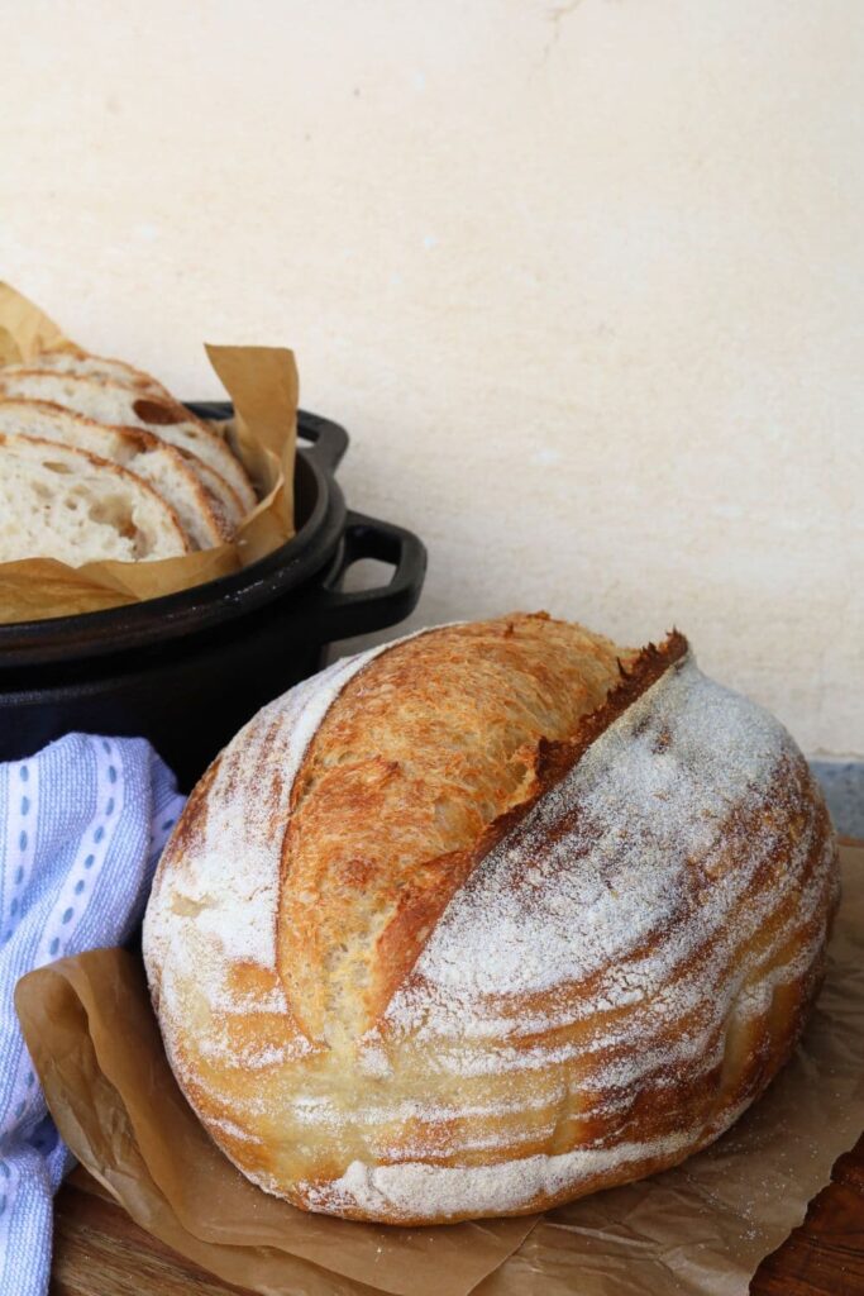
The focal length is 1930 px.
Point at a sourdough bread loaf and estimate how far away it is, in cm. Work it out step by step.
Location: (491, 920)
Opposite edges: (165, 1039), (822, 806)
Span in pixels = √((822 - 165)² + (1039 - 806)²) = 697 px
Real span ≈ 22.5 cm
Depth = focal length · real span / span in pixels = 1930 · 22.5 / 697 = 62.3 cm
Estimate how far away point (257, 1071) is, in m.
0.612
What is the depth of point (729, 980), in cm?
62.6
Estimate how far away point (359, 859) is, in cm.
61.3
